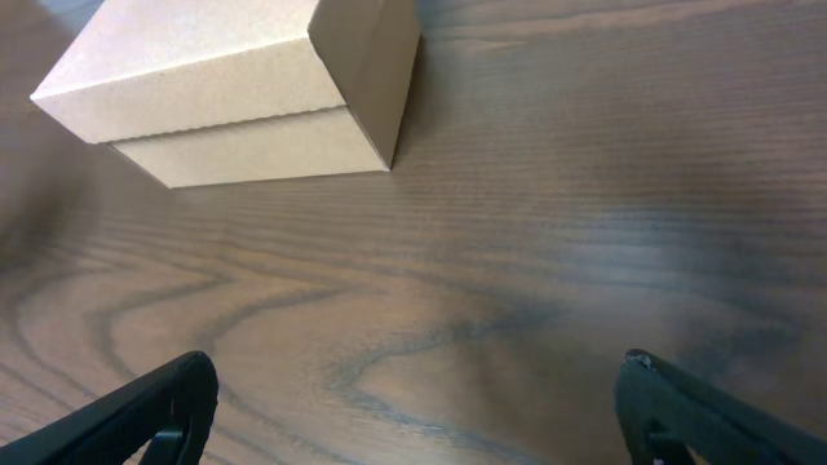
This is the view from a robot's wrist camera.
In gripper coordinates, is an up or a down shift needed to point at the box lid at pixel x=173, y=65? up
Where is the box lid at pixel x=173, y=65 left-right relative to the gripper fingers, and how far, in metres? 0.115 left
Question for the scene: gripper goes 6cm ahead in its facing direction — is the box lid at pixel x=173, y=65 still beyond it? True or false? true
